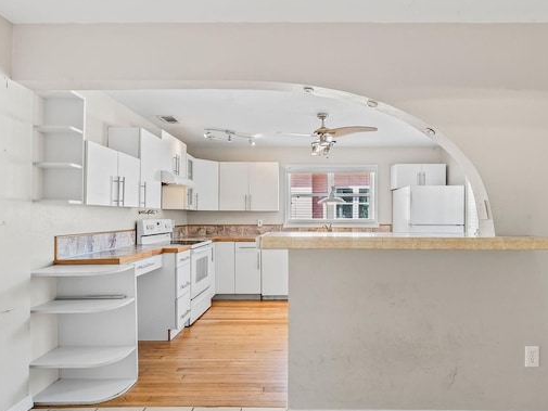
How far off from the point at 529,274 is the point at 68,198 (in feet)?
9.78

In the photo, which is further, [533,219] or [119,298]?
[119,298]

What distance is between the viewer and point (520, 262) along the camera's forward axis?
7.71 feet

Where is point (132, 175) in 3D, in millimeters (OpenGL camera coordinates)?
(-1313, 283, -3905)

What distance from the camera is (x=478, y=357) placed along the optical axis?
7.71 feet

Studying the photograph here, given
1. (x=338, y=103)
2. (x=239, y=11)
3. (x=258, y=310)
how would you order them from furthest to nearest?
(x=258, y=310), (x=338, y=103), (x=239, y=11)

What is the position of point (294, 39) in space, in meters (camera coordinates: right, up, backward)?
(0.12, 0.96, -2.37)

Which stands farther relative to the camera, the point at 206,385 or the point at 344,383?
the point at 206,385

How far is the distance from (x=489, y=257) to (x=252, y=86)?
5.63ft

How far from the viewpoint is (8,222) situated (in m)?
2.46

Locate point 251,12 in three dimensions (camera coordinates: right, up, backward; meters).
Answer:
(-0.12, 1.06, -2.27)

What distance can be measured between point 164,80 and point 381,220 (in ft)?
15.7

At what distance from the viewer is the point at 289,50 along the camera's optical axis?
7.79 feet

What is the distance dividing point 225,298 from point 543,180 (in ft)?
14.6

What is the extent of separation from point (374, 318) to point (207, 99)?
2.61 meters

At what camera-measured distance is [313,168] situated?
6.54 metres

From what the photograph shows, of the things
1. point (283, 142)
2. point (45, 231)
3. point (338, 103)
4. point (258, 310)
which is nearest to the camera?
point (45, 231)

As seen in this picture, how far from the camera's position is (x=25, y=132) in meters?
2.63

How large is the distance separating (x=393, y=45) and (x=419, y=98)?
0.34 m

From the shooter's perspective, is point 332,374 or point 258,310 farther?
point 258,310

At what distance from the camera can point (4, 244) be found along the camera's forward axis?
8.02ft

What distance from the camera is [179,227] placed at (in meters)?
6.18

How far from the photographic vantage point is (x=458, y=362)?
2.36 m
